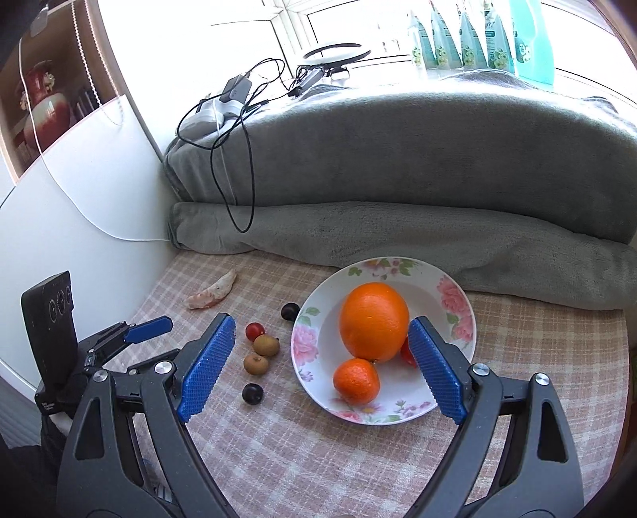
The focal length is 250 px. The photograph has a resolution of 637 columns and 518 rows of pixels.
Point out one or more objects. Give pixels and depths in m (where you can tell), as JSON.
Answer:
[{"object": "red tomato", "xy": [406, 352]}, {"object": "white wall", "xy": [79, 238]}, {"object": "small mandarin", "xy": [356, 380], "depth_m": 0.168}, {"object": "flowered plate", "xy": [421, 286], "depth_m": 0.246}]

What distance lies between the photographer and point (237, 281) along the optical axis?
37.7 cm

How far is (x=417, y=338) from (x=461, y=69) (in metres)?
0.598

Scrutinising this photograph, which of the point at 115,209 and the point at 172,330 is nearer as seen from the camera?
the point at 172,330

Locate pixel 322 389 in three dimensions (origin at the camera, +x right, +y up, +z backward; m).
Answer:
(0.003, -0.124, -0.196)

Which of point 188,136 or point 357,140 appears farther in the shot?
point 188,136

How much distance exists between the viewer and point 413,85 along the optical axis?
20.2cm

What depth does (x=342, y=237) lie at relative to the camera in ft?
0.977

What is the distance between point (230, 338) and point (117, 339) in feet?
0.612

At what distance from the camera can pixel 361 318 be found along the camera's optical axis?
0.196 m

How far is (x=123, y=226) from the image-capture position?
0.402m

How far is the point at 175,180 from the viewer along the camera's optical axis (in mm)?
459

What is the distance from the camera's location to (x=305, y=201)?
0.346 meters

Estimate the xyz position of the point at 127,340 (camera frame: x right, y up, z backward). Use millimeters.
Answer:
(-202, -94, -186)

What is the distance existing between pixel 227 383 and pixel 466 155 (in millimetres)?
364

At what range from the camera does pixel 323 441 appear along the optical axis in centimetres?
18.0

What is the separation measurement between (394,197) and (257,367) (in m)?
0.247
